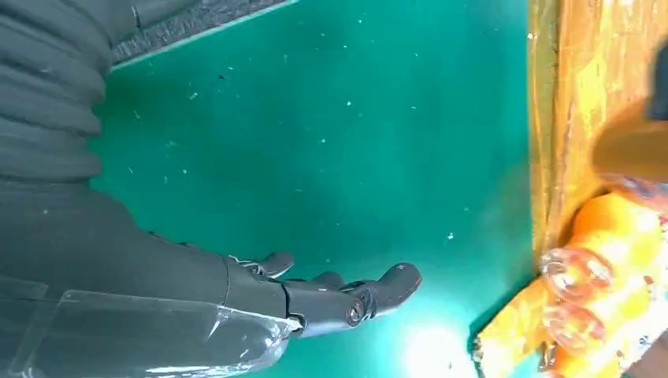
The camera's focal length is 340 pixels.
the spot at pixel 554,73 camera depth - 0.276 m
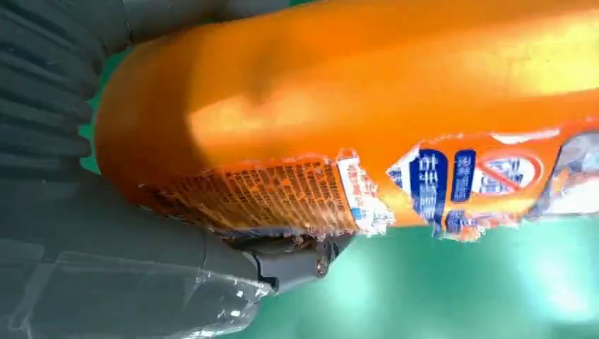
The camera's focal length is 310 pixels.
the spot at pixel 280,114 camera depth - 0.080 m
